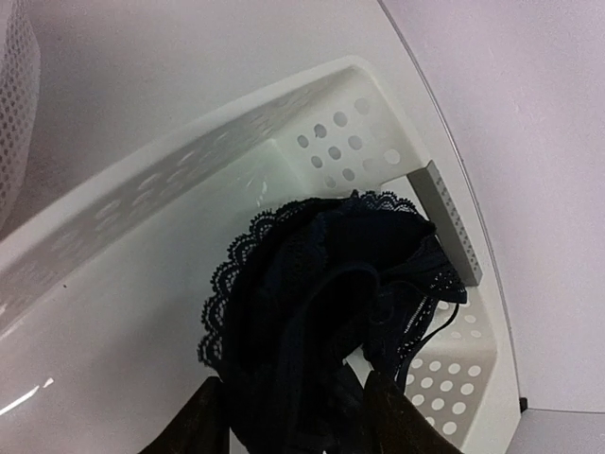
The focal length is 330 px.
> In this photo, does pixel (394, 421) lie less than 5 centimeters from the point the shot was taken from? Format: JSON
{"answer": false}
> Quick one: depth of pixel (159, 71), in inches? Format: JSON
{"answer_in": 6.4}
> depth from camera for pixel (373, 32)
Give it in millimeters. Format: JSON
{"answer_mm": 311}
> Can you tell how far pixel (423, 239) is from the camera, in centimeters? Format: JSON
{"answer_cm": 15.2}
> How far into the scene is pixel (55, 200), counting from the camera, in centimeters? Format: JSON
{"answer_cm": 12.3}
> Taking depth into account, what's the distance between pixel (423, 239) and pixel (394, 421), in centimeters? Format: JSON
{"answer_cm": 10.2}
